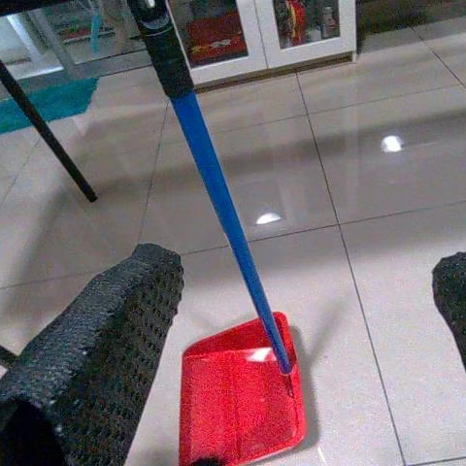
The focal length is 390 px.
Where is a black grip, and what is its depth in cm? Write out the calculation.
Position in the image: (155, 24)
Endpoints: (147, 51), (178, 38)
Span in the image = √((178 − 147)² + (51 − 38)²) = 34 px
Physical span ≈ 2.2 cm
Distance = focal length × physical span / span in the image = 390 × 2.2 / 34 = 25.2 cm
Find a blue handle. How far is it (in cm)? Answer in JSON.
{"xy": [185, 106], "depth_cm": 29.1}
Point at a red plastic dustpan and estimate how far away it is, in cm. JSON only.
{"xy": [242, 408], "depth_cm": 74.4}
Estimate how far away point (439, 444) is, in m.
0.66
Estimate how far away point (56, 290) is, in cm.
102.8
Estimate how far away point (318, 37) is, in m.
1.49
